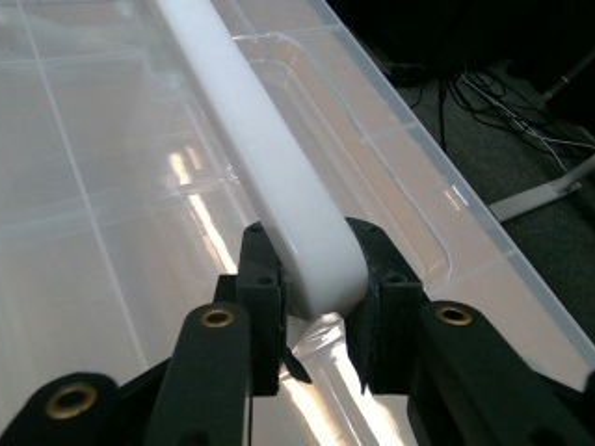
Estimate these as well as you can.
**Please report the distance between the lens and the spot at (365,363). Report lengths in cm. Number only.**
8.4

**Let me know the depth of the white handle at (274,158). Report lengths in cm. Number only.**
9.7

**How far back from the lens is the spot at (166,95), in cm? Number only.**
31.9

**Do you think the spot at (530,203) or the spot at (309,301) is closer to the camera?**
spot at (309,301)

